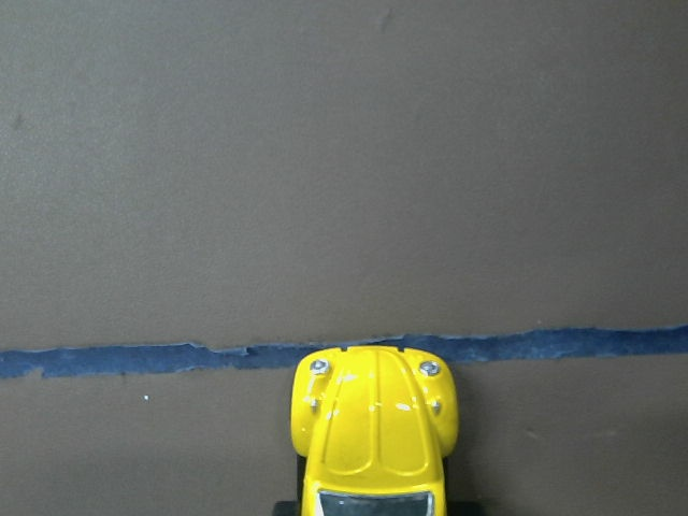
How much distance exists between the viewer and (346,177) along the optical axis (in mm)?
162

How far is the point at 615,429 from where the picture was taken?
0.517ft

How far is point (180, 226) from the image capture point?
0.162 meters

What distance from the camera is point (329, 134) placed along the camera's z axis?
0.162 metres

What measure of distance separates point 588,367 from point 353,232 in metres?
0.086

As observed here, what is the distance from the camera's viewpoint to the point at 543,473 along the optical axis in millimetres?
158

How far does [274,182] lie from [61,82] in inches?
3.07

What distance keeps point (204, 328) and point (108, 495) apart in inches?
2.44

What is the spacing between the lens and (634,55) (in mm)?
161

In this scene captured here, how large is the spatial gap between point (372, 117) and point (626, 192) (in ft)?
0.278

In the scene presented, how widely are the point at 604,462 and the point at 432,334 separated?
6.7 cm

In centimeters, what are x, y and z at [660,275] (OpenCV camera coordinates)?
(10.0, 0.5, 15.9)

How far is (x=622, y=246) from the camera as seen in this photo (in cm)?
15.9

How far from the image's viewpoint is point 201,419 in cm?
16.0

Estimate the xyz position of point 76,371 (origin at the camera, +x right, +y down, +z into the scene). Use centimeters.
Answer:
(-8.7, 3.6, 16.2)

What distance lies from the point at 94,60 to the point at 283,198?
0.078m

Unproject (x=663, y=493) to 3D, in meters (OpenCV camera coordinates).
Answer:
(0.101, 0.074, 0.157)

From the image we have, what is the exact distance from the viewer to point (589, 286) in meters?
0.159
